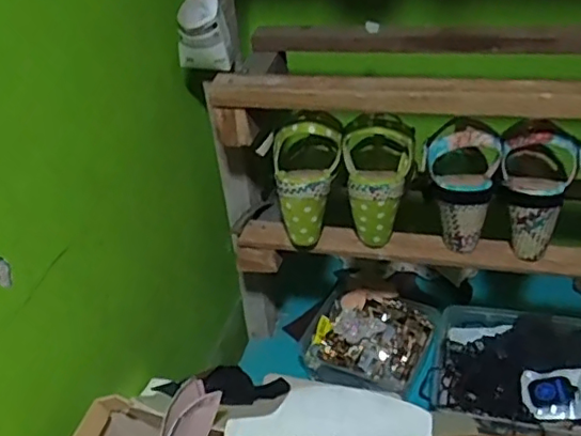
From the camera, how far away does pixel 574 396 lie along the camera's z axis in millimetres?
745

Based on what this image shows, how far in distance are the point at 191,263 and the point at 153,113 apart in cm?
21.8

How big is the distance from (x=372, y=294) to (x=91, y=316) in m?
0.445

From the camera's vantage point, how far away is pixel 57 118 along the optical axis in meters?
0.547

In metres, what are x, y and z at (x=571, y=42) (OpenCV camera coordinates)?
(0.314, -0.196, 0.698)

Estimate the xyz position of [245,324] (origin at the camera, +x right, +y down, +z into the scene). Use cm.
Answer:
(-7.1, 16.5, 97.2)

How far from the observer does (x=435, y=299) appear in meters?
1.066

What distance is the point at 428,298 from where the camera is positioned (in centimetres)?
106.4

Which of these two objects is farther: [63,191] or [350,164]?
[350,164]

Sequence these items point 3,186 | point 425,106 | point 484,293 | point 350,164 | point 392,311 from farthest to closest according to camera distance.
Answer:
point 484,293 > point 392,311 > point 350,164 > point 425,106 > point 3,186

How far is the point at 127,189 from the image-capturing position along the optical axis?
0.683 m

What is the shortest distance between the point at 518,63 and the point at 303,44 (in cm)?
26.6

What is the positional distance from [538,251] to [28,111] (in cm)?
53.1

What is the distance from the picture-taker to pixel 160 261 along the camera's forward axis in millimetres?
768

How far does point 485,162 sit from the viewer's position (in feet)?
2.391

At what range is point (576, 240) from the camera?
3.343 feet

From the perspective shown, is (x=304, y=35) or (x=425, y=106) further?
(x=304, y=35)

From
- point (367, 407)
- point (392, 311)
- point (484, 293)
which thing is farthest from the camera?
point (484, 293)

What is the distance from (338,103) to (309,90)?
33 mm

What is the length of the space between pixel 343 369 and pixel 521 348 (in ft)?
0.785

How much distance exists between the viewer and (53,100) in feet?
1.746

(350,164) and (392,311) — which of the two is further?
(392,311)

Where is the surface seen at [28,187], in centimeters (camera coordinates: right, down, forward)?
(-21.1, -2.4, 50.4)
